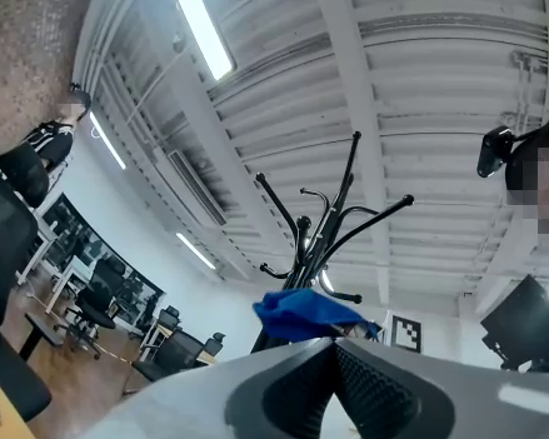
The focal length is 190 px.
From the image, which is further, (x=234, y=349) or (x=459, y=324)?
(x=234, y=349)

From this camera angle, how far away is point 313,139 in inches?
74.08

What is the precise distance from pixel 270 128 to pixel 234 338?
410.7 centimetres

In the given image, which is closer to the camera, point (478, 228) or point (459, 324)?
point (478, 228)

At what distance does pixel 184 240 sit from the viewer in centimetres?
416.5

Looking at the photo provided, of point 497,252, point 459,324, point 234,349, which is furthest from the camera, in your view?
point 234,349

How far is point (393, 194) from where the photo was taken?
5.766 feet

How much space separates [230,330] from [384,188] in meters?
4.294

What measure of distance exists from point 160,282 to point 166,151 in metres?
3.442

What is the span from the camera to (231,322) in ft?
13.680

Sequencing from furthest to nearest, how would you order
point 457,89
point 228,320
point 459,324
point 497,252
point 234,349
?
1. point 228,320
2. point 234,349
3. point 459,324
4. point 497,252
5. point 457,89

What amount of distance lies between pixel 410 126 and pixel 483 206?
1.169 metres

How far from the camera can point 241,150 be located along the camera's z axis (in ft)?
8.165

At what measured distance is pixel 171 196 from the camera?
14.568ft

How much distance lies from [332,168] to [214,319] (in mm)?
4535

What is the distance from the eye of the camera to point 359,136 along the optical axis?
1.407 ft

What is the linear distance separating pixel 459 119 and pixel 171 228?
5.551 meters

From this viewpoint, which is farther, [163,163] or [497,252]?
[163,163]

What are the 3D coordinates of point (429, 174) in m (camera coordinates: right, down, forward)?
(1.429, -0.490, 1.396)

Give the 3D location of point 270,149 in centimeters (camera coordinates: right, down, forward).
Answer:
(-6.6, -82.5, 224.6)

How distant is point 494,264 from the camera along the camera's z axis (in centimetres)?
127.4

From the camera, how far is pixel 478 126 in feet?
2.936

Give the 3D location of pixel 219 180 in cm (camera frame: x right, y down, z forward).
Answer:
(-89.3, -62.4, 314.7)
